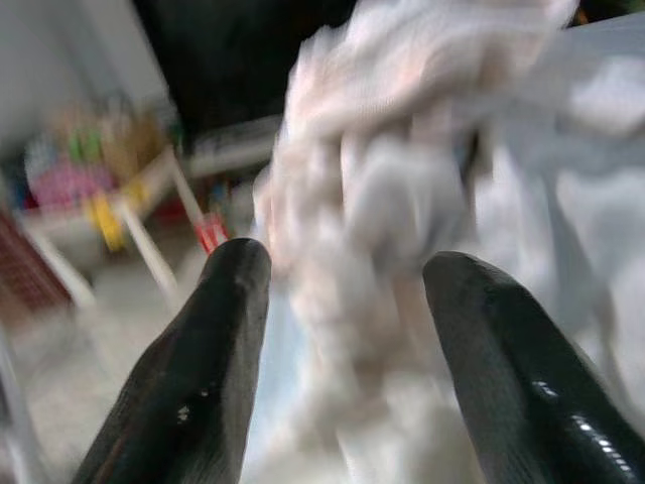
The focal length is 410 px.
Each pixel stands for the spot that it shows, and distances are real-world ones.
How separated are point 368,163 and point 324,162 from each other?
2.3 centimetres

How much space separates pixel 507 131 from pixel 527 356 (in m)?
0.11

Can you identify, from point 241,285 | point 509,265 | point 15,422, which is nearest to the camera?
point 241,285

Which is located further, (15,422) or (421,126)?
(15,422)

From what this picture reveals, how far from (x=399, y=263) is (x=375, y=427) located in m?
0.06

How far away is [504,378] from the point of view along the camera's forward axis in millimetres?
64

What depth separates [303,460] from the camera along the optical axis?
0.14m

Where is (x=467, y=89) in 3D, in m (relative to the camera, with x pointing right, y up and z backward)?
(0.051, 0.056, -0.148)

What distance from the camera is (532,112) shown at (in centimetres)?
14.8

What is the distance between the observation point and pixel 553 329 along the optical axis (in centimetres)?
6.6

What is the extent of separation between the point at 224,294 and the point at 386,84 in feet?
0.36

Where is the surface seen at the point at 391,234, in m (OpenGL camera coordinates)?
(0.022, 0.003, -0.142)

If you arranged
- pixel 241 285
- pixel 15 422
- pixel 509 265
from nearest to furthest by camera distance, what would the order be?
pixel 241 285 < pixel 509 265 < pixel 15 422

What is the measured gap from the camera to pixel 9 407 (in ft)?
1.37

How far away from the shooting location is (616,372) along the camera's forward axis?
0.387 feet

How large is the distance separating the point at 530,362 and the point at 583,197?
100 millimetres

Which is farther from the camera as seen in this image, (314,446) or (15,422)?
(15,422)

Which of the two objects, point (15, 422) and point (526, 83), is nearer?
point (526, 83)

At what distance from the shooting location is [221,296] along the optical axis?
0.239 feet

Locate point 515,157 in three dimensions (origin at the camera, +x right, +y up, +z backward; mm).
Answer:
(66, 30, -144)

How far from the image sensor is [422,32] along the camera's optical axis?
0.469ft

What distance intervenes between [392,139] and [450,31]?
0.131 feet

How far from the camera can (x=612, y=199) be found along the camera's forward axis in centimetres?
13.3
